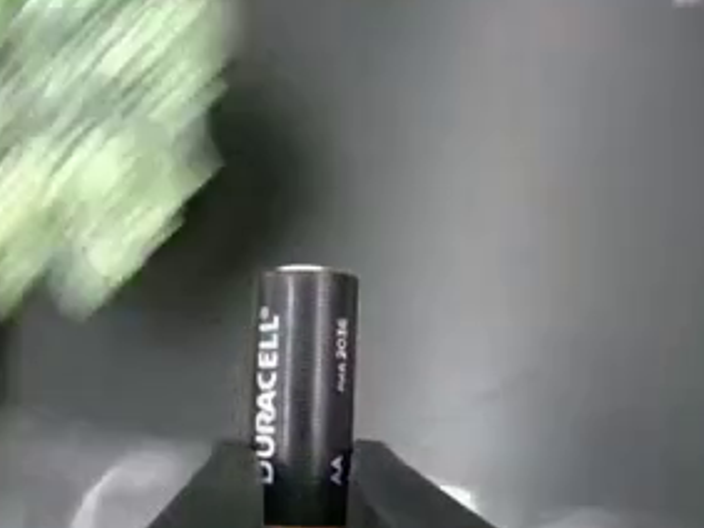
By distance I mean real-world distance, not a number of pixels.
What's the distance between the spot at <682, 402> and the spot at <466, 90>?
14.4 centimeters
How far from the camera would you say the spot at <70, 315> is?
37.1 centimeters
What's the depth of the spot at <157, 155> in this frame?
27.0 centimeters
From the camera's viewpoint, is the spot at <682, 402> closer in than the spot at <26, 459>?
Yes
Compare the spot at <63, 41> with the spot at <608, 217>: which one is closer to the camera?
The spot at <63, 41>
Could you work out the distance between the spot at <70, 315> and the spot at <63, 41>?
15.6 centimeters
Guess how far the spot at <466, 90> is from the lens.
34.1 centimeters
Estimate how far the spot at <26, 459> lies from the spot at <608, 217> in the physical scene.
27.1 centimeters
